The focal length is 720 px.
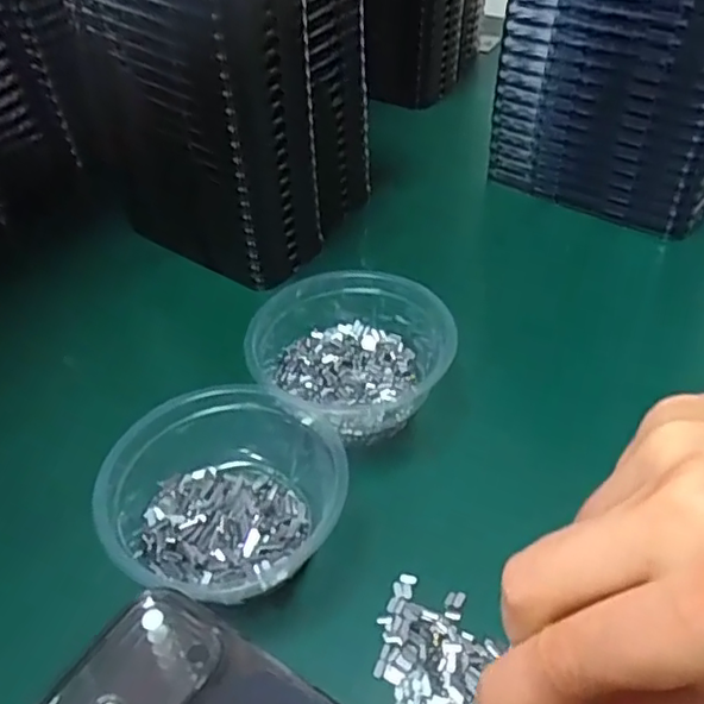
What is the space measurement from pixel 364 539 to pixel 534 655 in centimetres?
19.5

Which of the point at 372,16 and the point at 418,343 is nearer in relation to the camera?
the point at 418,343

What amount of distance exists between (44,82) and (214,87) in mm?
242

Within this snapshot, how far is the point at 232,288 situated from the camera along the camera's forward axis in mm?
518

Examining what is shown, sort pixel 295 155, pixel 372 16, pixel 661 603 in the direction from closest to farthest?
pixel 661 603, pixel 295 155, pixel 372 16

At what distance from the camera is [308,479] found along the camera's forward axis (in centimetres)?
36.5

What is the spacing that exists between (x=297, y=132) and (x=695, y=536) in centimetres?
37.5

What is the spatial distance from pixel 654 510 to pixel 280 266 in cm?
38.3

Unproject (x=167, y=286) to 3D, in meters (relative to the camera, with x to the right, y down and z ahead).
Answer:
(-0.135, -0.048, 0.530)

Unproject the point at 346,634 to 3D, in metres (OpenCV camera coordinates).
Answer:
(-0.002, 0.125, 0.321)

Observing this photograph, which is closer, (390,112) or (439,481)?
(439,481)

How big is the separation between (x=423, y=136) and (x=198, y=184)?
0.274m

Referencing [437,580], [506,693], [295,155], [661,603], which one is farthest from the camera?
[295,155]

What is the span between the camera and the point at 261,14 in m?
0.388

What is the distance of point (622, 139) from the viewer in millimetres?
503

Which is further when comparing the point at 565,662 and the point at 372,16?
the point at 372,16

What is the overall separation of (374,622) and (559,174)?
37.0cm

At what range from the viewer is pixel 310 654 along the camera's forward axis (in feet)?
1.015

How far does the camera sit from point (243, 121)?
0.423 m

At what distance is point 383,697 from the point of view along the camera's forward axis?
30.1 cm

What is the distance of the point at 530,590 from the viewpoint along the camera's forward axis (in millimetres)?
178

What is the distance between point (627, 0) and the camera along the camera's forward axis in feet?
1.476

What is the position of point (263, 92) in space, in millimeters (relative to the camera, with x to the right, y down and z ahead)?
(-52, -152, 424)
